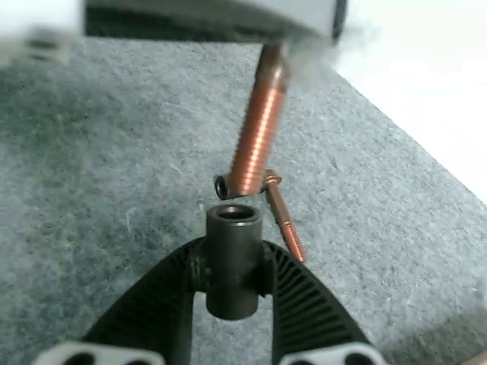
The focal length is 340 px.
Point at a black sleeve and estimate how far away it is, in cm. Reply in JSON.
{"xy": [233, 266], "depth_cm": 11.1}
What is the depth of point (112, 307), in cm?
8.6
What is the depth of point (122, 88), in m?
0.27
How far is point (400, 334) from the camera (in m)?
0.24
